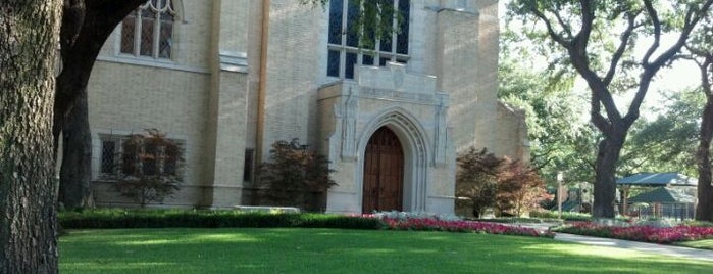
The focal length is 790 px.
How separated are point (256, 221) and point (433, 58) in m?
13.5

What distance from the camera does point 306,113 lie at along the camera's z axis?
2697 centimetres

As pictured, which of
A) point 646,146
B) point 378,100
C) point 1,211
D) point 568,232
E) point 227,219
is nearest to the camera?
point 1,211

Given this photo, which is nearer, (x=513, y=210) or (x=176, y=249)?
(x=176, y=249)

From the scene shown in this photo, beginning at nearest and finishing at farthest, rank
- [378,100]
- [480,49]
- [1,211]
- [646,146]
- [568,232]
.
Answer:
[1,211], [568,232], [378,100], [480,49], [646,146]

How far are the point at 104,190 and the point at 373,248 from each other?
1377cm

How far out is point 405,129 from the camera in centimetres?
2691

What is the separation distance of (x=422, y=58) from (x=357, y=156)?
5798 mm

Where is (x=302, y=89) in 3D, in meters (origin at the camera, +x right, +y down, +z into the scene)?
(-1.84, -1.62, 26.88)

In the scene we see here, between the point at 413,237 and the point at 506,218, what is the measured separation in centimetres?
1269

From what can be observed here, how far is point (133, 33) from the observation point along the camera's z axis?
2486 cm

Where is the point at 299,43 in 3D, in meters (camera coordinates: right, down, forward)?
(-1.94, -3.17, 26.77)

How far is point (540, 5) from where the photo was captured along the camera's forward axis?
1121 inches

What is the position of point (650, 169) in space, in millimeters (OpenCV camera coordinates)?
(22956, 2511, 61562)

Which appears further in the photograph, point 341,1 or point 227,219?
point 341,1

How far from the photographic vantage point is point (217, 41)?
2520 centimetres

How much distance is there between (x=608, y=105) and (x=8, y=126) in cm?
2645

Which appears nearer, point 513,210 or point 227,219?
point 227,219

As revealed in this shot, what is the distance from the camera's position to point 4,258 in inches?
194

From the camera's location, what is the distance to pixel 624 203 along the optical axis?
2009 inches

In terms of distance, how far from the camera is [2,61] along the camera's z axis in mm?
4938

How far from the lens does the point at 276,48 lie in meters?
26.4

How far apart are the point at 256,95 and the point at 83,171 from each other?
9.50 metres
